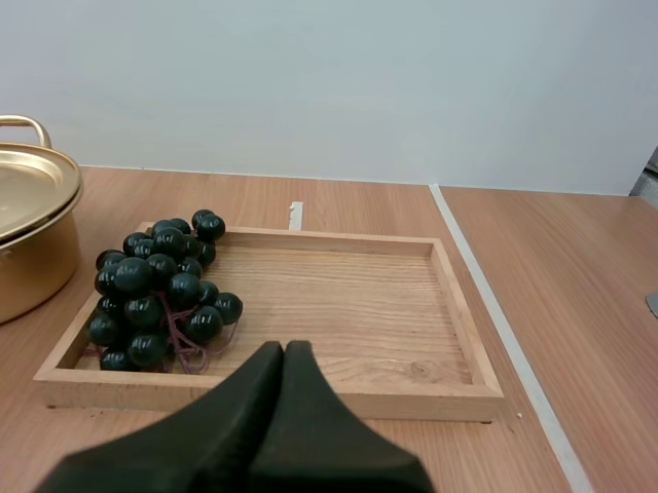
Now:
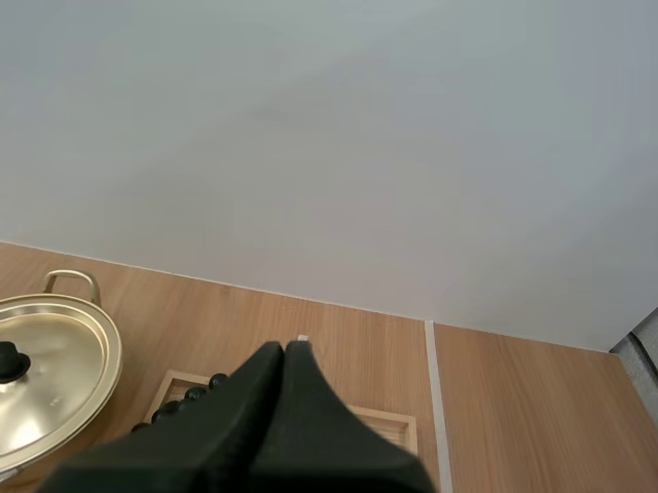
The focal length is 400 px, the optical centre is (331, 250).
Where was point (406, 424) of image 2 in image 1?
[431, 246]
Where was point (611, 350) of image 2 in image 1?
[631, 193]
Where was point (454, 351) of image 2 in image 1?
[468, 204]
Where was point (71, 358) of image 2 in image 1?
[15, 186]
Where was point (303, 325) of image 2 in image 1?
[296, 195]
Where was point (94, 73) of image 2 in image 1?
out of view
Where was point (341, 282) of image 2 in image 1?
[332, 146]
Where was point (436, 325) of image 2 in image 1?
[442, 187]
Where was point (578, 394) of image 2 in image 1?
[610, 226]
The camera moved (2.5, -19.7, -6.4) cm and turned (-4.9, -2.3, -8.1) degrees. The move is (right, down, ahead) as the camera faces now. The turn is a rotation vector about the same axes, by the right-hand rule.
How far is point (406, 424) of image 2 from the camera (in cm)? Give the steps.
Same point in image 1: (431, 246)
Lens distortion: small
Corrected for the turn = (431, 246) rotated by (4.9, 2.3, 8.1) degrees = (451, 227)
Shift in y = 227 - 424 = -197 px
Pixels from centre = 227 - 250 = -23 px
Depth = (focal length * move down - pixels from centre * move ahead) / shift = (400 * (-19.7) - (-23) * (-6.4)) / (-197) = (-7880 - 147.2) / (-197) = -8027.2 / (-197) = 40.7 cm
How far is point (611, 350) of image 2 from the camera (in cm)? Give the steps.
Same point in image 1: (631, 193)
Lens distortion: small
Corrected for the turn = (631, 193) rotated by (4.9, 2.3, 8.1) degrees = (668, 202)
Shift in y = 202 - 350 = -148 px
Pixels from centre = 202 - 250 = -48 px
Depth = (focal length * move down - pixels from centre * move ahead) / shift = (400 * (-19.7) - (-48) * (-6.4)) / (-148) = (-7880 - 307.2) / (-148) = -8187.2 / (-148) = 55.3 cm
